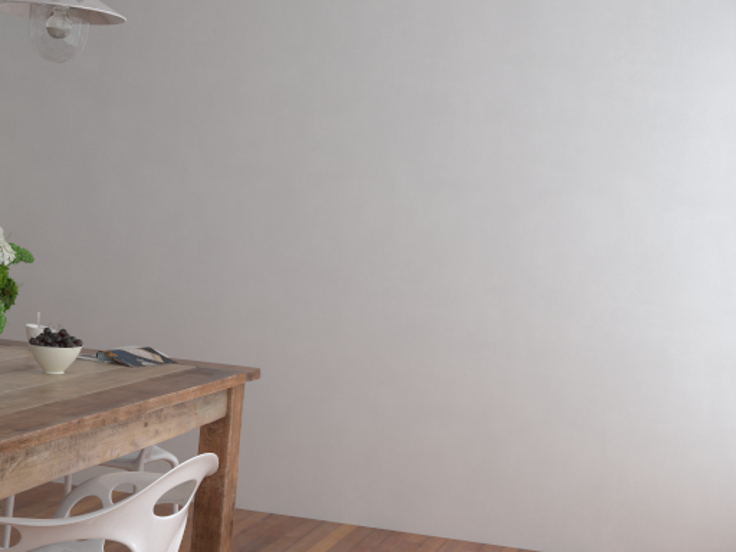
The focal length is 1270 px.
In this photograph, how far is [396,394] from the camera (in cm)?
509

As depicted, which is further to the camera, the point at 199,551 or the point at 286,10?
the point at 286,10

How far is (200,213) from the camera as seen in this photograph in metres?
5.30

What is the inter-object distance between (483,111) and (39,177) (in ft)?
6.41

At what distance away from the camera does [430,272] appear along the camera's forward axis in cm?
504

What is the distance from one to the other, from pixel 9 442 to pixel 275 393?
2628 mm

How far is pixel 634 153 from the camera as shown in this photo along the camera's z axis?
4810 mm

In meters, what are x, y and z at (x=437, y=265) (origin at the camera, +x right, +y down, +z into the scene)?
(0.28, -0.04, 5.03)

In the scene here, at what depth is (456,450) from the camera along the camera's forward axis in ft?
16.5

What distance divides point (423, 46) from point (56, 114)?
5.35 ft

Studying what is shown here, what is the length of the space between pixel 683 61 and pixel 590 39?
1.19 ft

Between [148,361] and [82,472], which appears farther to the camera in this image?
[82,472]

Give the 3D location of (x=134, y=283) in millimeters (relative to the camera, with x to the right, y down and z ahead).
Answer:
(-982, 31, 5384)

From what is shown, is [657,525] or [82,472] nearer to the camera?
[657,525]

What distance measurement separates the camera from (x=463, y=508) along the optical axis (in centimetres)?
503

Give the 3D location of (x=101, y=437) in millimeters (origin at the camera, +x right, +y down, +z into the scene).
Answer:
(-648, 392, 3137)

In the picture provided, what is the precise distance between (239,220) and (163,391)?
75.9 inches

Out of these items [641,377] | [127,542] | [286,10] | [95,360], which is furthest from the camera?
[286,10]

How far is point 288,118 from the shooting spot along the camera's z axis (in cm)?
518

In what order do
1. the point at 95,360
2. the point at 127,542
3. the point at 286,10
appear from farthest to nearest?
1. the point at 286,10
2. the point at 95,360
3. the point at 127,542

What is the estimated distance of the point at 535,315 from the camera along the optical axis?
4.93m

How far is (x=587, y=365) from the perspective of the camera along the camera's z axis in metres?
4.89

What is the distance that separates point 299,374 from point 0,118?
1.74 metres
